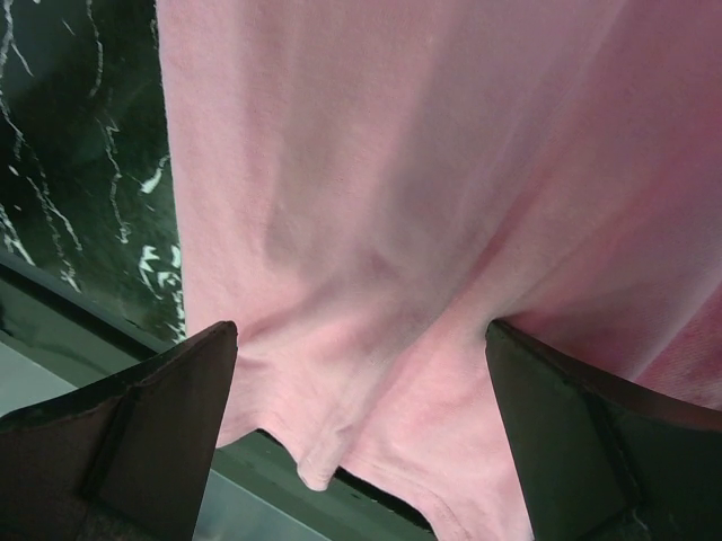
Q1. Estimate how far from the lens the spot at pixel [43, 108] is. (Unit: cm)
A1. Maybe 17.2 centimetres.

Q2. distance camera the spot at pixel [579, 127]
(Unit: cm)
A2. Around 9.9 centimetres.

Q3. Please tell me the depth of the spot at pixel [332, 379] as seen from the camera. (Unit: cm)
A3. Approximately 18.8 centimetres.

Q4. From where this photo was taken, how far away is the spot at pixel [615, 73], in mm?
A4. Somewhere near 90 millimetres.

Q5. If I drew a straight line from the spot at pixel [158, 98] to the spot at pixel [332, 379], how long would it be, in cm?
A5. Looks like 12.4 centimetres.

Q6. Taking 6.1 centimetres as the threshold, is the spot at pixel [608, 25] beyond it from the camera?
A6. yes

